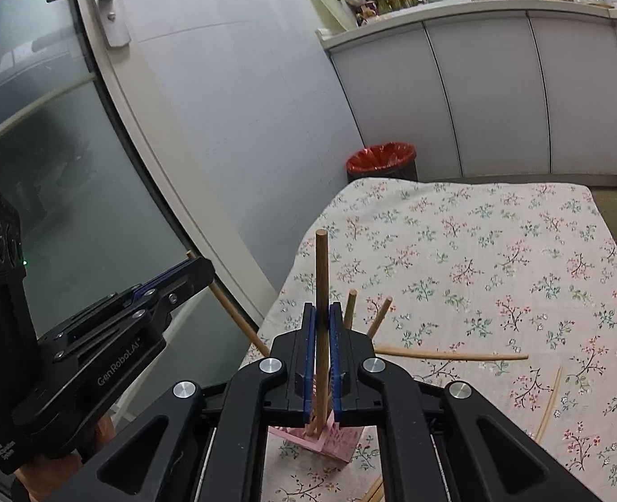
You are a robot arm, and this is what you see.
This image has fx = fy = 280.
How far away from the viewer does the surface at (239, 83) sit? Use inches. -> 22.5 inches
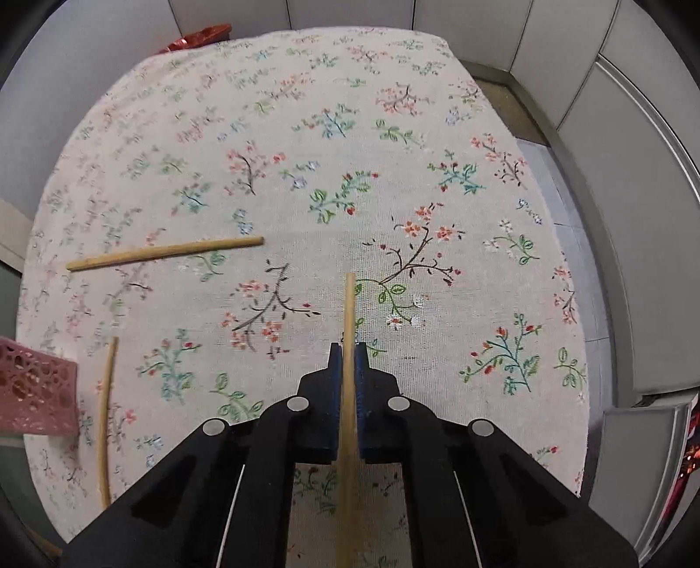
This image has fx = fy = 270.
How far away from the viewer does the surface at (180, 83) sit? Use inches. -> 9.4 inches
